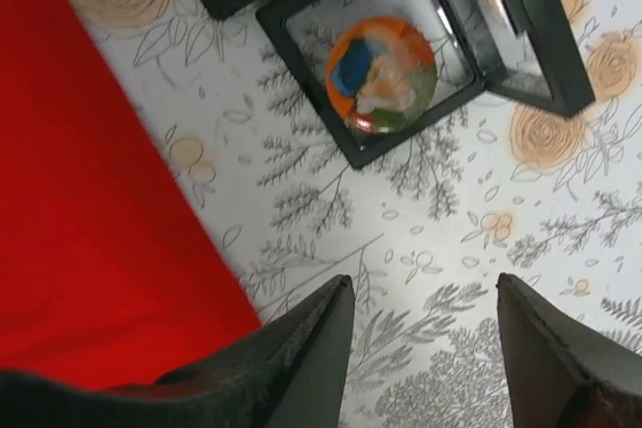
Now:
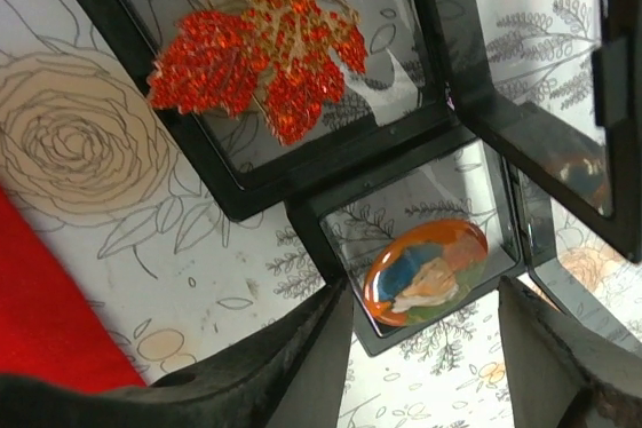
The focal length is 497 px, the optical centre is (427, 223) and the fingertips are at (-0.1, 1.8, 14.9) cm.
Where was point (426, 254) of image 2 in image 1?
[373, 49]
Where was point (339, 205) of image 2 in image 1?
[298, 9]
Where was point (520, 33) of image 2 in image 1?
out of view
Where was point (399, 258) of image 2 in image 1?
[350, 48]
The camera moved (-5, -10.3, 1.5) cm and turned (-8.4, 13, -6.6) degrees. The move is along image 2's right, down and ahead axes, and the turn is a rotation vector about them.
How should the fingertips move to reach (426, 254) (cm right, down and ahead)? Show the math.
In image 1: (373, 49)
Lens distortion: small
Corrected for the turn = (373, 49) rotated by (8.4, -13, 6.6) degrees = (274, -62)
Shift in y = -62 - 254 = -316 px
Pixels from centre = -62 - 223 = -285 px
Depth = (focal length * move down - pixels from centre * move ahead) / shift = (497 * (-10.3) - (-285) * 1.5) / (-316) = (-5119.1 - (-427.5)) / (-316) = -4691.6 / (-316) = 14.8 cm
Right of the camera = (x - centre x) * depth / focal length = (426 - 427) * 14.8 / 497 = 0.0 cm
Down from the camera = (y - centre y) * depth / focal length = (254 - 223) * 14.8 / 497 = 0.9 cm
Offset = (right, down, depth) - fingertips = (0.0, 0.9, 14.8) - (-0.1, 1.8, 14.9) = (0.1, -0.9, -0.1) cm
Between the fingers? maybe
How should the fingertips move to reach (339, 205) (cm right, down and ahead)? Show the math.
In image 1: (298, 9)
Lens distortion: small
Corrected for the turn = (298, 9) rotated by (8.4, -13, 6.6) degrees = (186, -133)
Shift in y = -133 - 205 = -338 px
Pixels from centre = -133 - 223 = -356 px
Depth = (focal length * move down - pixels from centre * move ahead) / shift = (497 * (-10.3) - (-356) * 1.5) / (-338) = (-5119.1 - (-534)) / (-338) = -4585.1 / (-338) = 13.6 cm
Right of the camera = (x - centre x) * depth / focal length = (339 - 427) * 13.6 / 497 = -2.4 cm
Down from the camera = (y - centre y) * depth / focal length = (205 - 223) * 13.6 / 497 = -0.5 cm
Offset = (right, down, depth) - fingertips = (-2.4, -0.5, 13.6) - (-0.1, 1.8, 14.9) = (-2.3, -2.3, -1.3) cm
Between the fingers? no
